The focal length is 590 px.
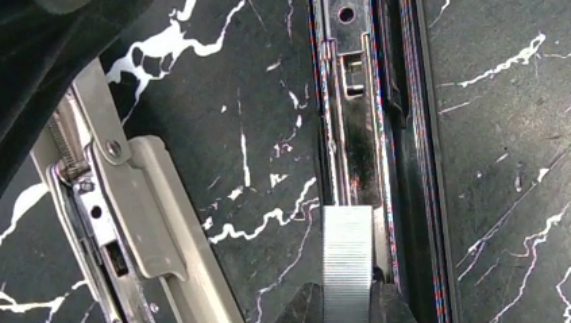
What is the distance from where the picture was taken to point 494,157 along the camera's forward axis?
16.8 cm

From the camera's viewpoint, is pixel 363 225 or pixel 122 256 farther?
pixel 122 256

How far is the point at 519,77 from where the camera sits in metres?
0.166

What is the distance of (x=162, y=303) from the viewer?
0.605 feet

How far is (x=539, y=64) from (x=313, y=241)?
87 mm

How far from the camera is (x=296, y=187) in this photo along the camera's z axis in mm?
192

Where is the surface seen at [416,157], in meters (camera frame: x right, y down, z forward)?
(0.037, -0.001, 0.164)

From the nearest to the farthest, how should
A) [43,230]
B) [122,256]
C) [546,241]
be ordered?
[546,241] < [122,256] < [43,230]

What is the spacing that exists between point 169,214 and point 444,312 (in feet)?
0.310

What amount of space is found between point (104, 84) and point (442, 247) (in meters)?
0.121

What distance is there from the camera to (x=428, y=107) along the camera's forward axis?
16.9 centimetres

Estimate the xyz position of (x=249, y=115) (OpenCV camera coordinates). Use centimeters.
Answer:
(-1.1, -1.5, 19.9)

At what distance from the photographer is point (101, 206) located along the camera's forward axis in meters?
0.189

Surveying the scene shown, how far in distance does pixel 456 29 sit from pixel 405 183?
50 millimetres

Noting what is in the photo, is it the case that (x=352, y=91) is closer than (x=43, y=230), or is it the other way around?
(x=352, y=91)

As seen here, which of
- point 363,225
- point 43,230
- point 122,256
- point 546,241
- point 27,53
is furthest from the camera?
point 43,230

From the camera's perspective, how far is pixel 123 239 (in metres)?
0.183

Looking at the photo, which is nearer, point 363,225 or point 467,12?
point 363,225

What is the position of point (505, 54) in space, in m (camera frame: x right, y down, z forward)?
(0.064, -0.031, 0.168)

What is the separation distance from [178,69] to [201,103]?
1.4 cm

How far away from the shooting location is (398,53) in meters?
0.164

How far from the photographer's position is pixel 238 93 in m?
0.200
